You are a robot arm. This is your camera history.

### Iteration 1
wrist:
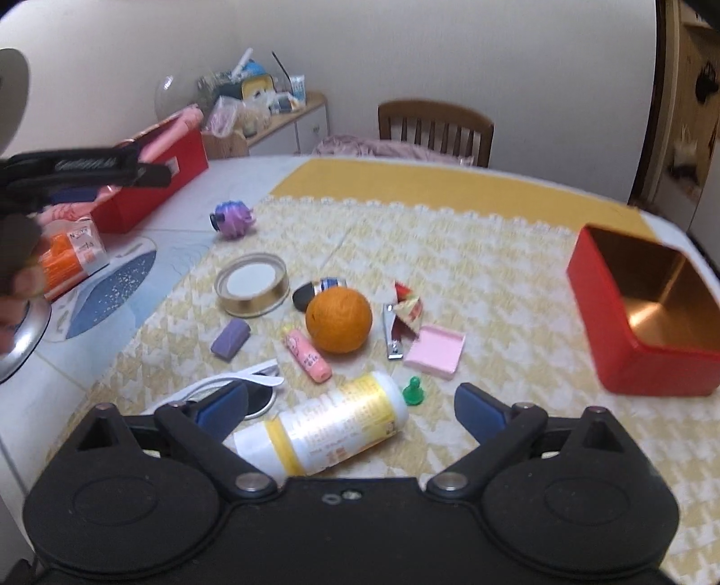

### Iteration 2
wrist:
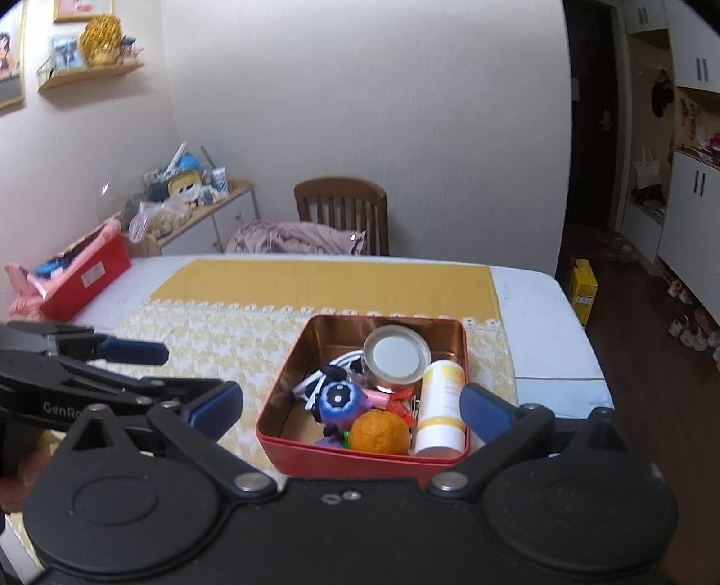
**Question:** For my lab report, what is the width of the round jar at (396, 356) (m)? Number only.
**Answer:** 0.076

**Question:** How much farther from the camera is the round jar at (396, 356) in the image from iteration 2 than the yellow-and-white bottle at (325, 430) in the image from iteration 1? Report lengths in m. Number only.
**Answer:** 0.178

